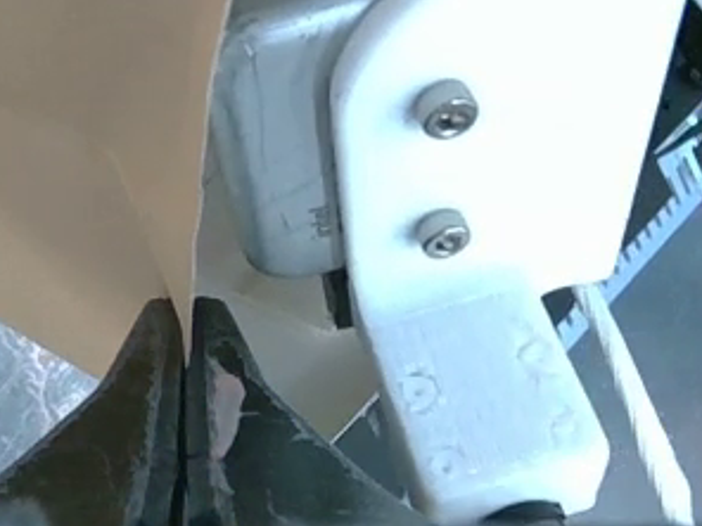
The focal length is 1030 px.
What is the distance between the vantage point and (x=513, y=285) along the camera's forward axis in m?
0.118

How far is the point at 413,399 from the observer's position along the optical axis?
114 millimetres

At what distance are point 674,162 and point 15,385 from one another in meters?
0.382

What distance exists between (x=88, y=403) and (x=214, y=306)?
1.37 inches

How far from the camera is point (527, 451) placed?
11.3cm

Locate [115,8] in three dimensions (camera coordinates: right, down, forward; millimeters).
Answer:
(-21, -23, 90)

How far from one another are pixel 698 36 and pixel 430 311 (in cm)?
48.1

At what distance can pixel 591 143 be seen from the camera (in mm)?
106

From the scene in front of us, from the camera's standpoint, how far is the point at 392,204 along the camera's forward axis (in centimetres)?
10.4

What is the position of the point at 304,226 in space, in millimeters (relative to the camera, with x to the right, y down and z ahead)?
(-5, -4, 107)

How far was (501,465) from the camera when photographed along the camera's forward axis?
0.368 feet

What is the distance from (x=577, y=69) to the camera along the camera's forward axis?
99 millimetres

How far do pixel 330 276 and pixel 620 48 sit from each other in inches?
1.52

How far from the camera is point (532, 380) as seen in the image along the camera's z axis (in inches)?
4.52

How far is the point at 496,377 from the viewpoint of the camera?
115mm

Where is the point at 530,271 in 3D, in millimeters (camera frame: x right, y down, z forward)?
(19, 1, 117)

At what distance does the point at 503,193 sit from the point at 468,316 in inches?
0.65
